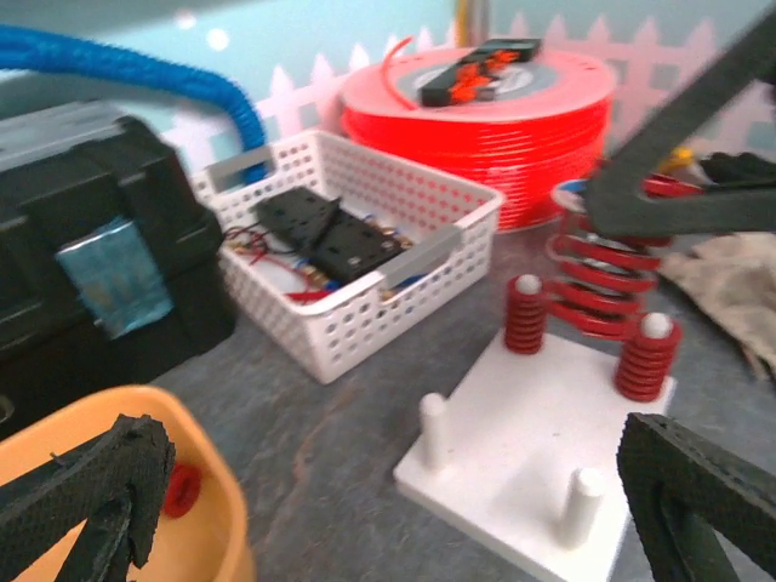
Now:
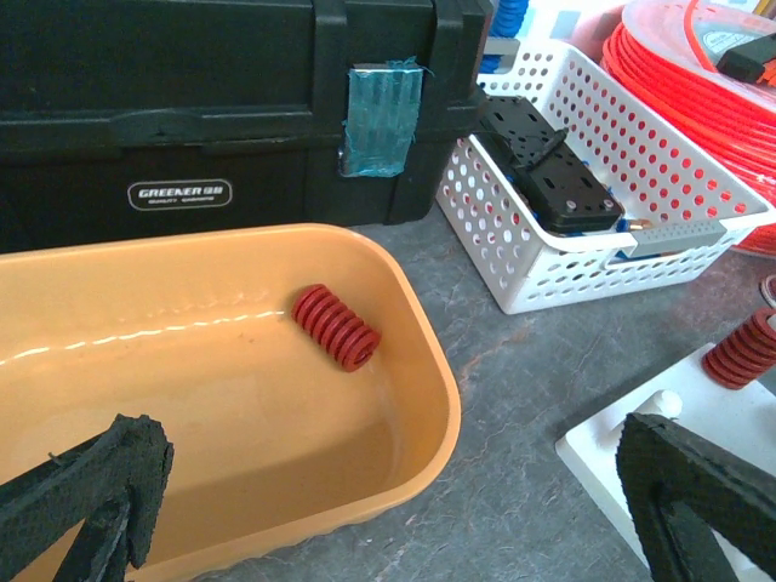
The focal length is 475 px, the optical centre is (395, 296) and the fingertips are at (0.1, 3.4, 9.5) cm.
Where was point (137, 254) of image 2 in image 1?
out of view
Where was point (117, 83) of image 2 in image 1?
out of view
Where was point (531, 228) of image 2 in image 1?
[289, 307]
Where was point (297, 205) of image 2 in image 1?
[87, 382]
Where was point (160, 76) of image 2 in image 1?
out of view
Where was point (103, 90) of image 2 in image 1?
out of view
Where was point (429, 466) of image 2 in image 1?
out of view
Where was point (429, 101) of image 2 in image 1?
[156, 243]
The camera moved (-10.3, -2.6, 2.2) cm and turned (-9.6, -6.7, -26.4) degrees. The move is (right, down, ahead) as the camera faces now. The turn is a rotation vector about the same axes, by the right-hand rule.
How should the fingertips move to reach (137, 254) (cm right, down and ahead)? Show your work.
In image 1: out of view, so can't triangulate
Depth ~ 25.3 cm
Right of the camera ~ -13.9 cm
Down from the camera ~ -2.3 cm
Offset = (right, down, depth) - fingertips = (-13.9, -2.3, 25.3) - (0.1, 3.4, 9.5) = (-14.0, -5.7, 15.8) cm
Between the fingers? no
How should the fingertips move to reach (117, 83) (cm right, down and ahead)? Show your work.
In image 1: out of view, so can't triangulate
Depth ~ 23.6 cm
Right of the camera ~ -14.1 cm
Down from the camera ~ -10.8 cm
Offset = (right, down, depth) - fingertips = (-14.1, -10.8, 23.6) - (0.1, 3.4, 9.5) = (-14.2, -14.2, 14.1) cm
Between the fingers? no
